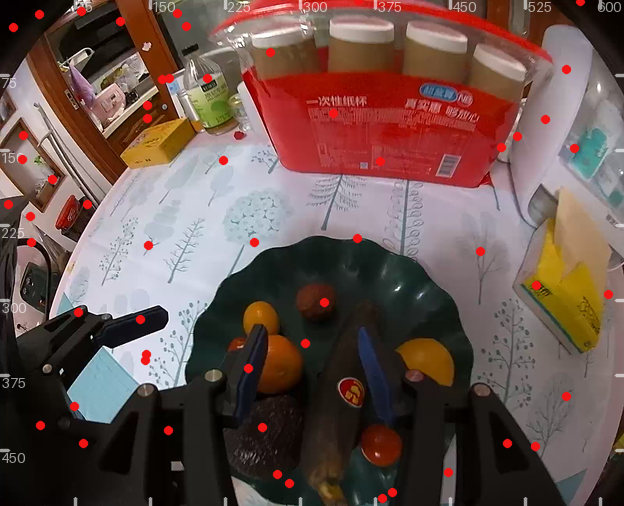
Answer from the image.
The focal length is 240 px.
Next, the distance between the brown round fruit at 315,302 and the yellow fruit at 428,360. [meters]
0.096

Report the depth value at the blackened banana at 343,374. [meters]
0.150

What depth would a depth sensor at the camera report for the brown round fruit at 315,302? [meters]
0.188

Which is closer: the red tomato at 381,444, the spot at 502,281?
red tomato at 381,444

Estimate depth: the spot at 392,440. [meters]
0.131

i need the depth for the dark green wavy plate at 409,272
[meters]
0.194

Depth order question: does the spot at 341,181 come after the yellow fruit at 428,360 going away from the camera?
yes

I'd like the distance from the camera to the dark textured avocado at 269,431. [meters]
0.125

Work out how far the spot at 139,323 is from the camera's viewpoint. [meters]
0.127

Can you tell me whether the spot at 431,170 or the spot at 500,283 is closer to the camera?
spot at 500,283

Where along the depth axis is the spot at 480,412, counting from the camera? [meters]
0.052

